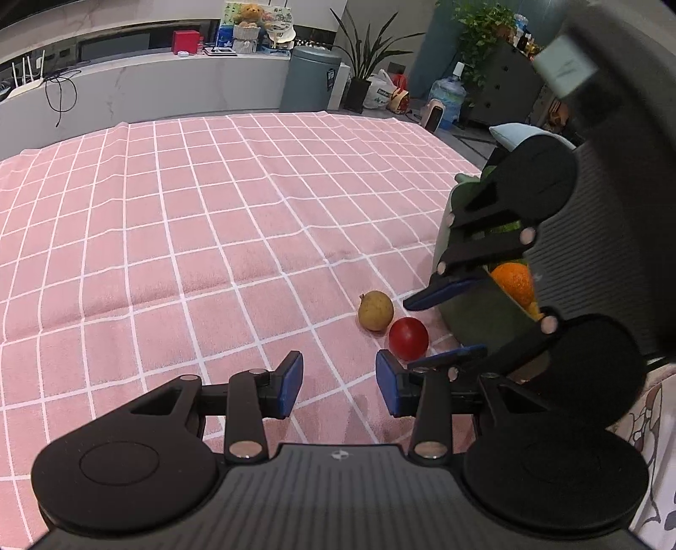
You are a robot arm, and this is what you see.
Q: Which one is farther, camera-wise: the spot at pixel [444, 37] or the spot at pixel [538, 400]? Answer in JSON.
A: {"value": "spot at pixel [444, 37]"}
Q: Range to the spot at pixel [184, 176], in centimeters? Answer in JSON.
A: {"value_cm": 29.2}
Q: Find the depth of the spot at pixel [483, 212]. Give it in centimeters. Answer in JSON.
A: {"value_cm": 14.5}
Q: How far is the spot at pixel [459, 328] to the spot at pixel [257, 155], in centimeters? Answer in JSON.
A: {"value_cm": 29.4}
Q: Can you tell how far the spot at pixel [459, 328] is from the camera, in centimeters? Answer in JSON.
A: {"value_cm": 22.3}
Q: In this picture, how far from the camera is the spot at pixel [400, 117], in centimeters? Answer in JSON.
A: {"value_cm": 207.1}
